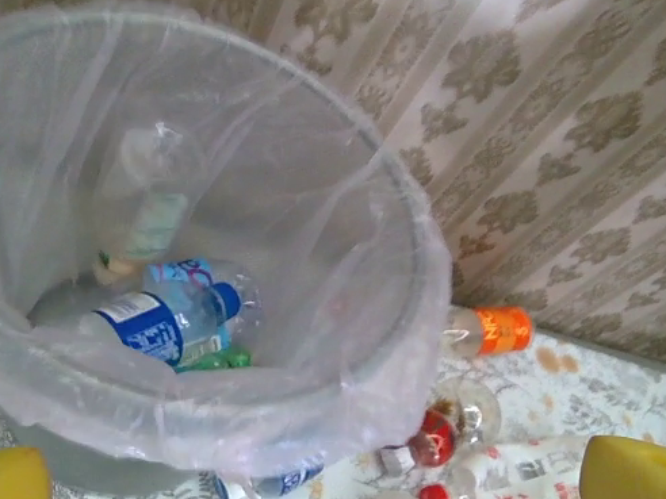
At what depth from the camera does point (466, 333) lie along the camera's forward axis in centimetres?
63.2

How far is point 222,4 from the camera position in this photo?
1.387ft

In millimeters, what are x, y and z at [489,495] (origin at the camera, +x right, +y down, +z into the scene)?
(162, 255, 541)

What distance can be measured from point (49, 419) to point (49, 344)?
0.029m

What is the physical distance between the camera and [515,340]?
649 millimetres

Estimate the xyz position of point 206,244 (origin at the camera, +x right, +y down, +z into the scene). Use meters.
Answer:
(-0.109, -0.005, 0.450)

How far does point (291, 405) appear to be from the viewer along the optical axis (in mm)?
215

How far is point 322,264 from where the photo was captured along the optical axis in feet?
1.205

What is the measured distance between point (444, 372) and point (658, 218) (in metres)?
0.299

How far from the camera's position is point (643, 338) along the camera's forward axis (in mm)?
830

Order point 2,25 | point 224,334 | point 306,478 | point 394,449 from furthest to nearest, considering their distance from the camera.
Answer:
point 394,449, point 306,478, point 224,334, point 2,25

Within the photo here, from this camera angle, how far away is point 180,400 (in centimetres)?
19.5

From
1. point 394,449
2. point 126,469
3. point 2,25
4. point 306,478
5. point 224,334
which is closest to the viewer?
point 2,25

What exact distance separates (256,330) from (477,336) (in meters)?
0.317

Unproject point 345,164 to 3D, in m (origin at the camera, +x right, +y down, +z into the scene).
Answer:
(0.008, -0.057, 0.357)

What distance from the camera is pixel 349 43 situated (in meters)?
0.450

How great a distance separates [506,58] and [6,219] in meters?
0.407

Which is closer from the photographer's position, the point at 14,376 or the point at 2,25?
the point at 14,376

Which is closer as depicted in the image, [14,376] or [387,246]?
[14,376]

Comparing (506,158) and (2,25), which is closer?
(2,25)

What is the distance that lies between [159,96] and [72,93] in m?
0.060

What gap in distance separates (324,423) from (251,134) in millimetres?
235

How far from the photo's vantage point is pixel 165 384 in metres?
0.197
